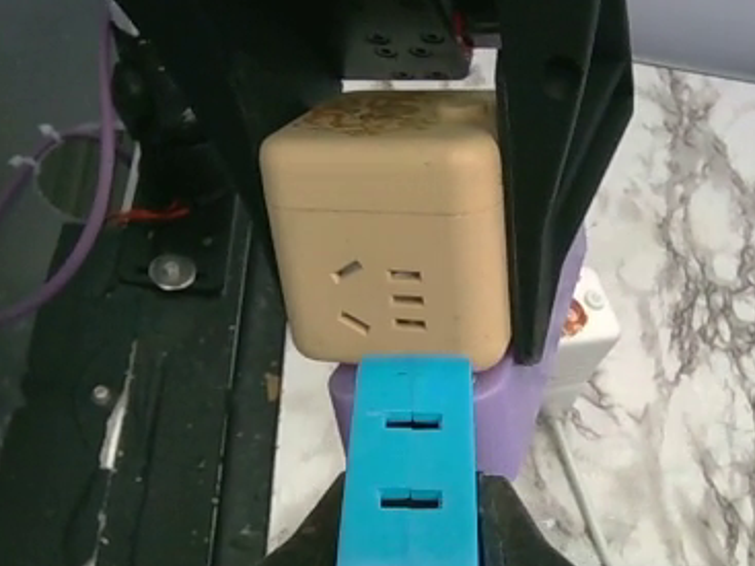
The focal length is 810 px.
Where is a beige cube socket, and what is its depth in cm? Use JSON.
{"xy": [385, 178], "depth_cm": 17.7}
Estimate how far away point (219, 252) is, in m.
0.57
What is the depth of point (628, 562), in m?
0.52
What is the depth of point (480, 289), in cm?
18.8
